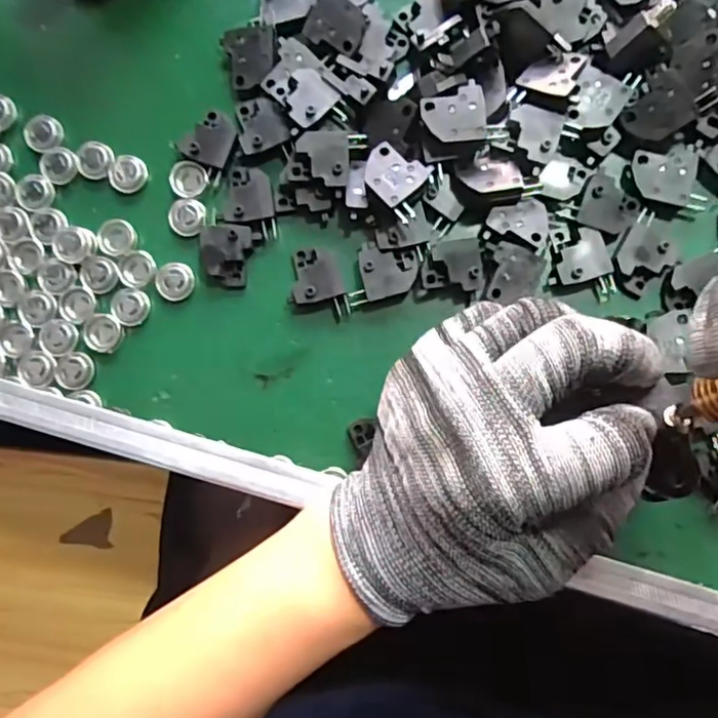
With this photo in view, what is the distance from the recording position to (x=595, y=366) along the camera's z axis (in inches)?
7.33

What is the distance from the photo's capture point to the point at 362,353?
0.286m

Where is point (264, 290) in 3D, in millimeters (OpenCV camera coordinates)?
(-46, -33, 291)

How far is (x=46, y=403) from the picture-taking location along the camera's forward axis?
28.6 cm

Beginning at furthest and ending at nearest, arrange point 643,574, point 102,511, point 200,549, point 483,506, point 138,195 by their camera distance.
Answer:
point 102,511
point 200,549
point 138,195
point 643,574
point 483,506

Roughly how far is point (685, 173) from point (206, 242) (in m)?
0.224

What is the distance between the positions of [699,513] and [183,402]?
245 mm

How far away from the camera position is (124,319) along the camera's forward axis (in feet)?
0.952

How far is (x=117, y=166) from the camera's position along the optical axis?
0.969 feet

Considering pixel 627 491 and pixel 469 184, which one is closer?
pixel 627 491

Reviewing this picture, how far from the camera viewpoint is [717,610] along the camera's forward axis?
262mm

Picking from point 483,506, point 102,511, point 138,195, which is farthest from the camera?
point 102,511

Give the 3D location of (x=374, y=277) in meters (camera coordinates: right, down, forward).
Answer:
(0.007, -0.038, 0.280)

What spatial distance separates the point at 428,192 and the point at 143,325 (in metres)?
0.151

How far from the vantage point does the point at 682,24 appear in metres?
0.278

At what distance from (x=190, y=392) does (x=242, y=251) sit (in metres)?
0.072

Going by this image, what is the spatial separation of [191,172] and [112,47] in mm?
79

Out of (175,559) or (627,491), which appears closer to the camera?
(627,491)

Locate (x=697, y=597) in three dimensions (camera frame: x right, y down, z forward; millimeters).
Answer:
(149, 105, 264)

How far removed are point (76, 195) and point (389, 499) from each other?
219 mm

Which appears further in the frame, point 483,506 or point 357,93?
point 357,93

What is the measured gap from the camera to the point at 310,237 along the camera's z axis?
0.291m

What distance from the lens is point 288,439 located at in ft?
0.941
